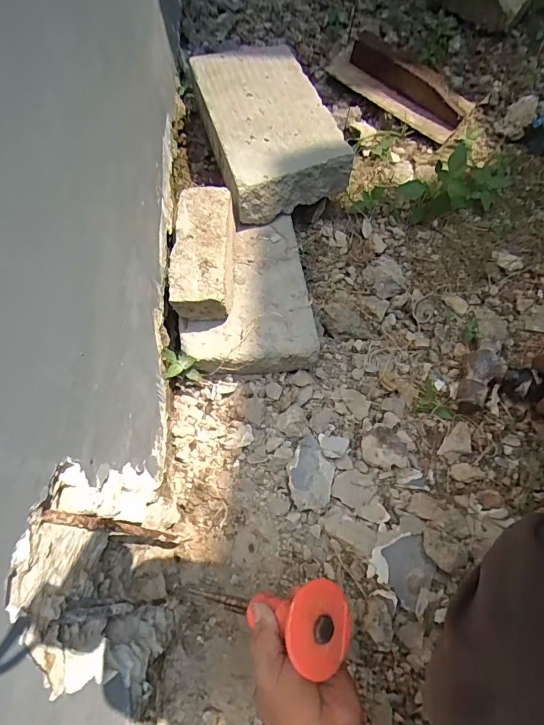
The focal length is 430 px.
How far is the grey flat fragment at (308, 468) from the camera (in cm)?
60.4
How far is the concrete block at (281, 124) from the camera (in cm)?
76.7
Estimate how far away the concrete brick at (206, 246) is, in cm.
64.1
